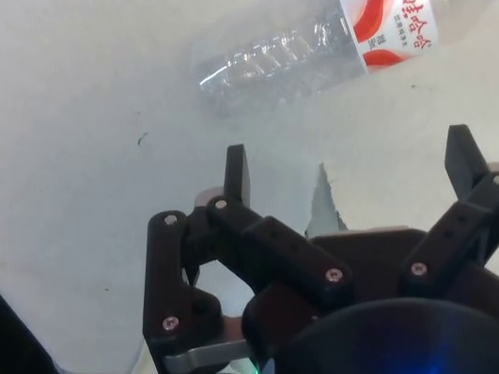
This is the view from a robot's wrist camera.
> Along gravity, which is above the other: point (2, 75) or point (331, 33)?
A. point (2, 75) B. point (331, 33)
B
